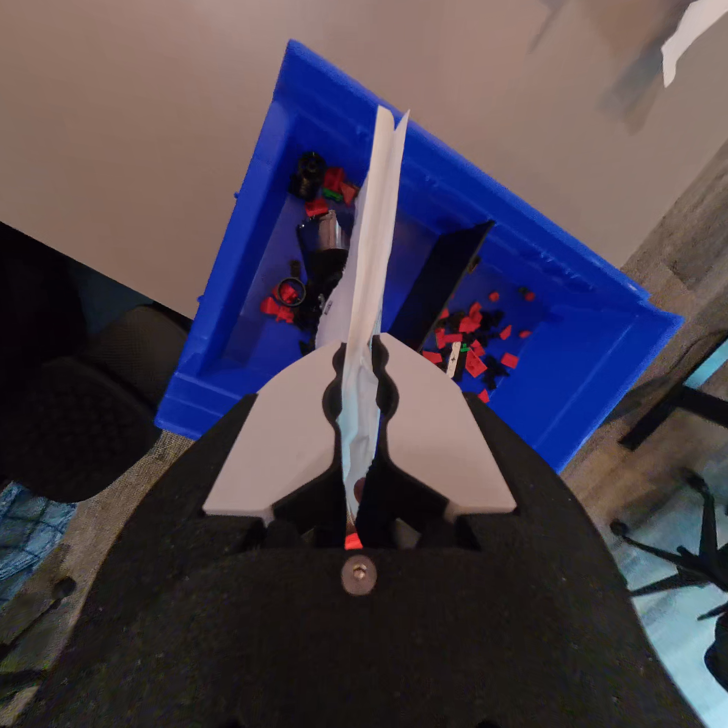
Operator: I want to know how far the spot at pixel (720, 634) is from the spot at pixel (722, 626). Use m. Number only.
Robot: 0.030
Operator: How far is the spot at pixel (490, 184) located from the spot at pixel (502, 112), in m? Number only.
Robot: 0.139
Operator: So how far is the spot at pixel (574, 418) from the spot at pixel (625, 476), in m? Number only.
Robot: 1.565
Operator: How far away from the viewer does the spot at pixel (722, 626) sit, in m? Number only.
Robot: 1.134
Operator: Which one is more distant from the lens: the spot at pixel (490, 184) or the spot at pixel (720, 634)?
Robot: spot at pixel (720, 634)
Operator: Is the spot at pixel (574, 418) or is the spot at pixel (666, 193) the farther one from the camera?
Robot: spot at pixel (666, 193)
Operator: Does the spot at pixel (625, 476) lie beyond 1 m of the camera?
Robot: Yep
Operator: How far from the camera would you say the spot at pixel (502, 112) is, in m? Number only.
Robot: 0.242
